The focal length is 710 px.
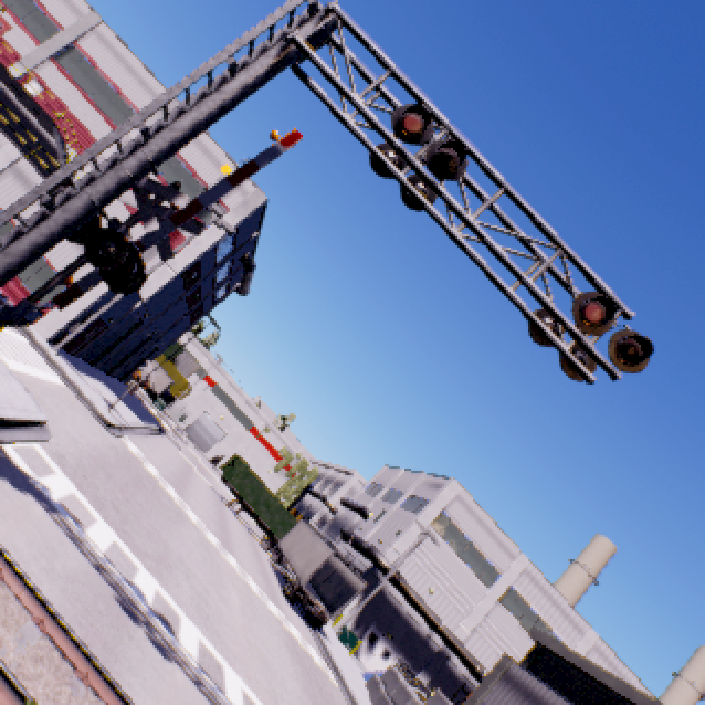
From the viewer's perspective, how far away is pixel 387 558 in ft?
195

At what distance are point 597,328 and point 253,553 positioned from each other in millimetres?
41023

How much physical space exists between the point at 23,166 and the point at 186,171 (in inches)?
456

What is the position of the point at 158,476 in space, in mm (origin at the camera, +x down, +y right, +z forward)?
(5535, -9130, 33844)

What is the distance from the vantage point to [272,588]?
41600mm

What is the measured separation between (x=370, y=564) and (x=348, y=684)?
1053 inches

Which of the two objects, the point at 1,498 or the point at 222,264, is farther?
the point at 222,264

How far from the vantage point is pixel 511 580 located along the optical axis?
61140 mm

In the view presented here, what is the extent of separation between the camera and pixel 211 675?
14953mm

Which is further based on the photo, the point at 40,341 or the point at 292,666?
the point at 40,341

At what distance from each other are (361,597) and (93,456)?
40484 millimetres

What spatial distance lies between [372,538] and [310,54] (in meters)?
59.1

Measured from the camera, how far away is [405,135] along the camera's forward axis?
10988mm

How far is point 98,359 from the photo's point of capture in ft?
156

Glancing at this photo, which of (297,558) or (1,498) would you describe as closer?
(1,498)

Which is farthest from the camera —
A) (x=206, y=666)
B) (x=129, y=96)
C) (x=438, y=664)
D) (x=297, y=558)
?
(x=438, y=664)

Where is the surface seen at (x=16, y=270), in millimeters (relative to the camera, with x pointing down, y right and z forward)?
(-1264, -5029, 10312)

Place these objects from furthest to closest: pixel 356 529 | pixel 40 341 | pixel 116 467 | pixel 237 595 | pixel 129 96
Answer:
pixel 356 529, pixel 129 96, pixel 40 341, pixel 237 595, pixel 116 467

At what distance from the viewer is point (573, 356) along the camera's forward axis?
1236 cm

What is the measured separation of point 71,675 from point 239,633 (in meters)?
13.7

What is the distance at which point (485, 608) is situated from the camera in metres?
60.5

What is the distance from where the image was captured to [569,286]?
11.7m

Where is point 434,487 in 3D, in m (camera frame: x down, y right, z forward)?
(11.23, 7.03, 64.33)
